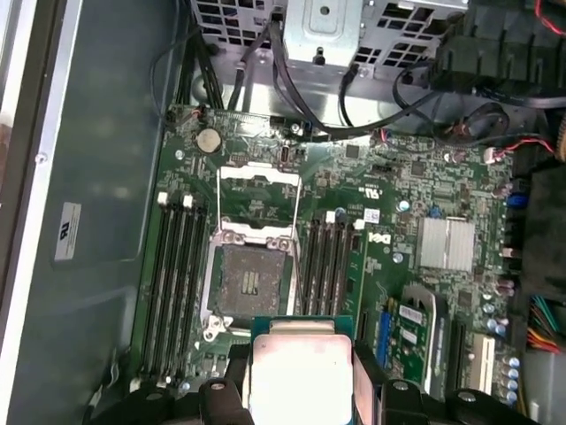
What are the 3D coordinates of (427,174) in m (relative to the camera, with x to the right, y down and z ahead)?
(0.127, -0.036, 0.303)

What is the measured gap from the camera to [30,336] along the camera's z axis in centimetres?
16.2

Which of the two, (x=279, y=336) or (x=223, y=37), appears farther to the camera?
(x=223, y=37)

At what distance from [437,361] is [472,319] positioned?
9.4 centimetres

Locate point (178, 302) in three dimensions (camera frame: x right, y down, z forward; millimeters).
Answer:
(-84, 70, 285)

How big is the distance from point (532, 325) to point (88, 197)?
0.33 m

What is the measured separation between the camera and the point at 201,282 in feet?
0.95

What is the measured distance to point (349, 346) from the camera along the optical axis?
14.8 cm

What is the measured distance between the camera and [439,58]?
24.4 centimetres

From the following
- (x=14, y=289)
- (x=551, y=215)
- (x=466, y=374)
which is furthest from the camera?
(x=466, y=374)

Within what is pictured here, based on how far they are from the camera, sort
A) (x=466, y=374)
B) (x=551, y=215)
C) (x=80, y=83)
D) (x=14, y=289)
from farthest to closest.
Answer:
(x=466, y=374) > (x=551, y=215) > (x=80, y=83) > (x=14, y=289)

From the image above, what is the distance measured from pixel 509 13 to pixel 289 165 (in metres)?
0.19

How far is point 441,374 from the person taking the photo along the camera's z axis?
0.22 m

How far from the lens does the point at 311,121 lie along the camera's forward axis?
275mm

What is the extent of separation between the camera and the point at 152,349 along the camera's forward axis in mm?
283

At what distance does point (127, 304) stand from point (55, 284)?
108 millimetres

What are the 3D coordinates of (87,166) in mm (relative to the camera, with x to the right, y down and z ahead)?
(-107, -27, 192)

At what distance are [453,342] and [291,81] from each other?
0.789 ft

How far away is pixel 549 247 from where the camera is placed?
24.9 centimetres

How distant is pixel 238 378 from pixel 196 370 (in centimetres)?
18.9

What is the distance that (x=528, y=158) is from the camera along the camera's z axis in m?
0.29

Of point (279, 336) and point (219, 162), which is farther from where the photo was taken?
point (219, 162)

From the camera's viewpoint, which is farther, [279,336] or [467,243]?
[467,243]
